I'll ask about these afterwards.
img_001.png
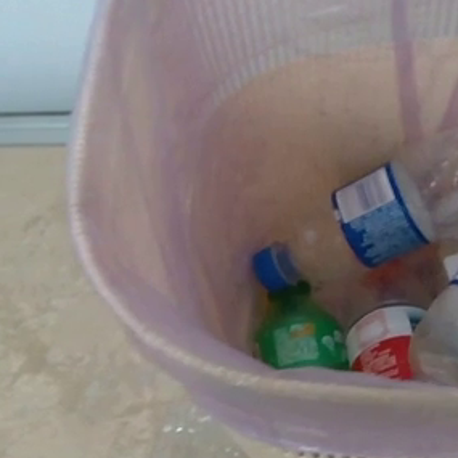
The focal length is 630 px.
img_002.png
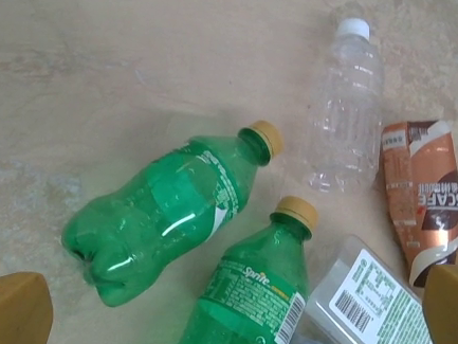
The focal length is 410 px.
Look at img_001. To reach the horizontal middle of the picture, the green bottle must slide left.
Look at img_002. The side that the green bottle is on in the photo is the left.
